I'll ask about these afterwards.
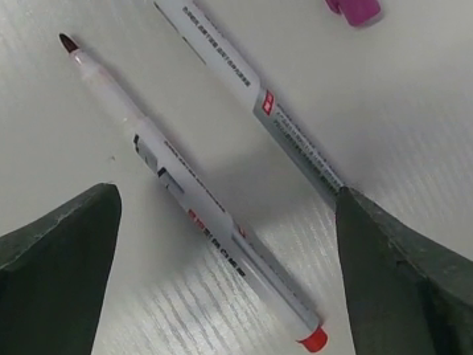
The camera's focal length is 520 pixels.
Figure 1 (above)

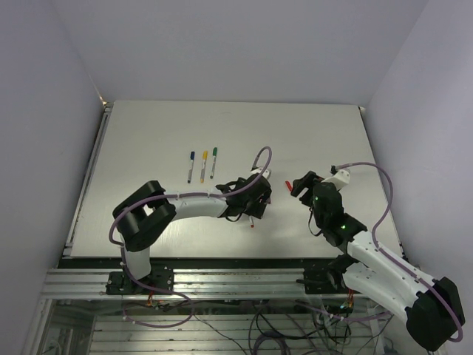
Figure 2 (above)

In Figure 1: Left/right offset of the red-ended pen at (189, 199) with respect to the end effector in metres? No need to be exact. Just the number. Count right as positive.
-0.02
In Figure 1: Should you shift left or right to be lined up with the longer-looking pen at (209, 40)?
left
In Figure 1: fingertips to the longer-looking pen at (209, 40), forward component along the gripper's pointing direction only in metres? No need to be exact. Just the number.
0.04
